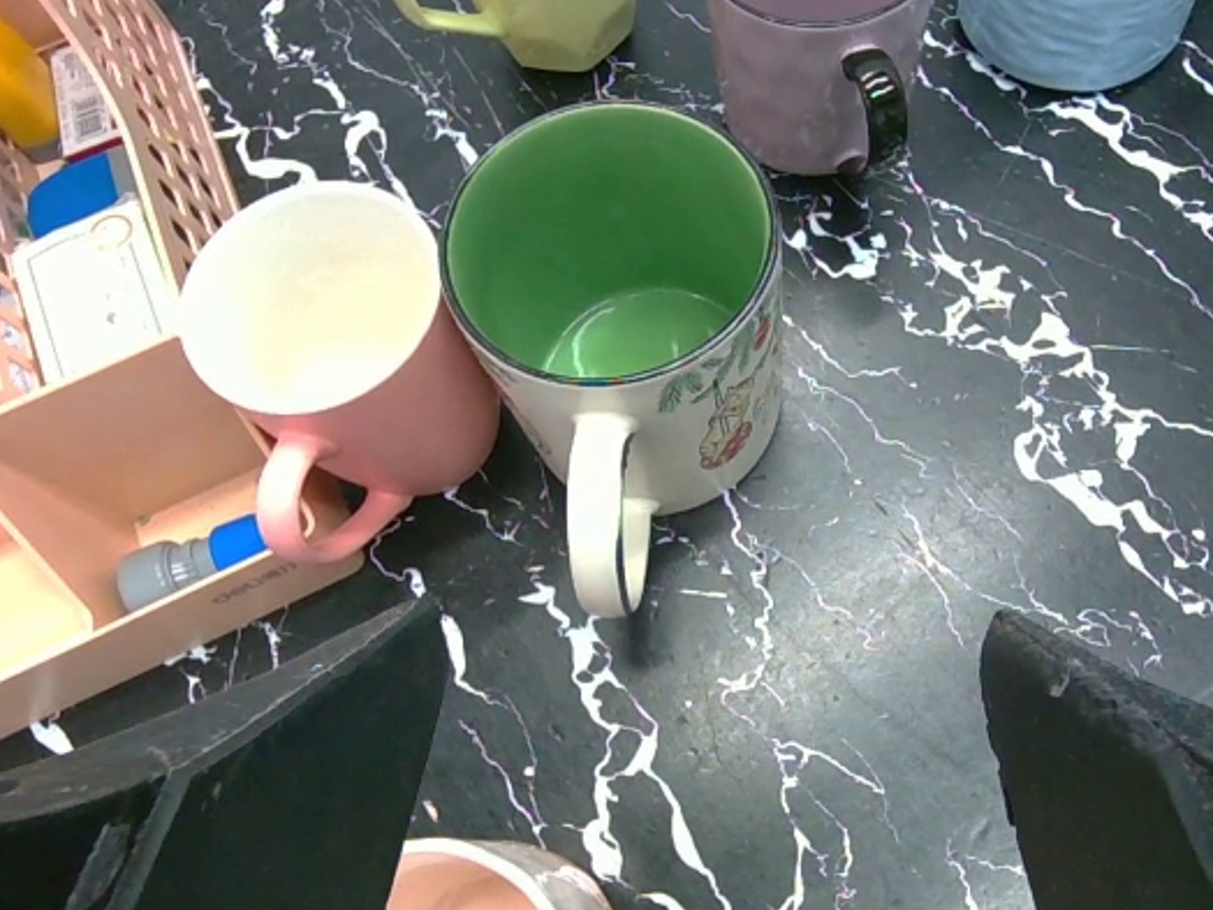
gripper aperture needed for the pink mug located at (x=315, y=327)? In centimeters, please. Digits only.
6.6
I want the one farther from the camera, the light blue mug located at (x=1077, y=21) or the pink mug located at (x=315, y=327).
light blue mug
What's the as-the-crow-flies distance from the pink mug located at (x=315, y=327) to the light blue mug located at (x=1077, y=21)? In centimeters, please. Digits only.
32.4
